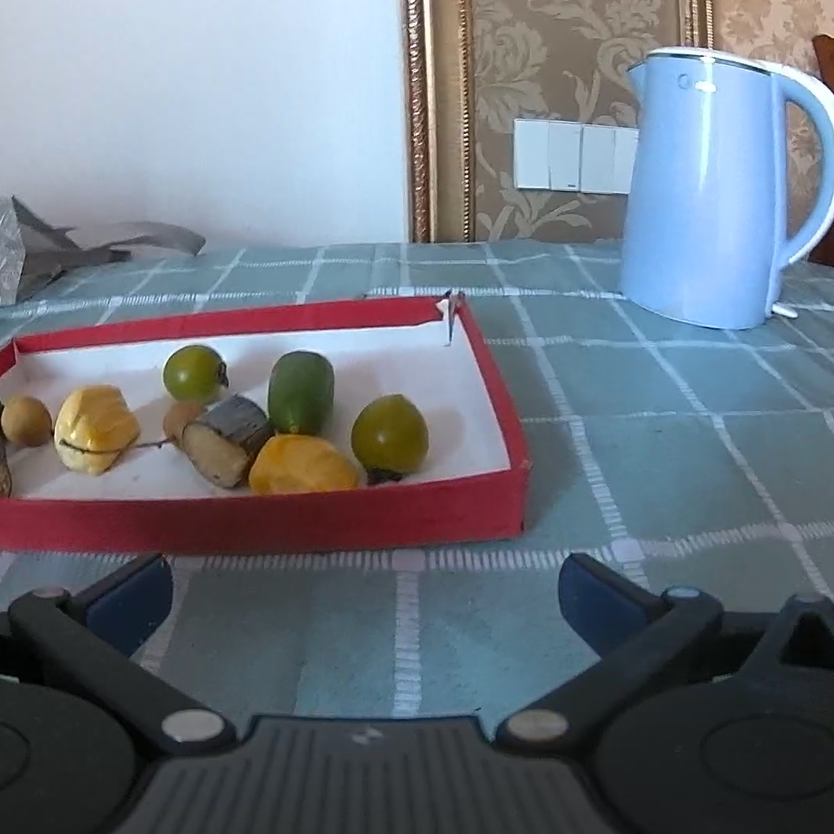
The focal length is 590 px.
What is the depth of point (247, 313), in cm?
38.0
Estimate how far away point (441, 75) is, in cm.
61.4
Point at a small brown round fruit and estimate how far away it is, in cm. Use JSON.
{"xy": [26, 418], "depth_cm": 29.3}
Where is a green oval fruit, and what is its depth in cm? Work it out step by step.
Location: (302, 379)
Endpoints: (267, 391), (333, 394)
Apparent span = √((333 − 267)² + (394 − 391)²) = 66 px
Physical span ≈ 3.2 cm
Depth = focal length × physical span / apparent span = 590 × 3.2 / 66 = 28.6 cm
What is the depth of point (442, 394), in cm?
33.2
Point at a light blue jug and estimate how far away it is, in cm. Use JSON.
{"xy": [708, 251], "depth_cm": 41.1}
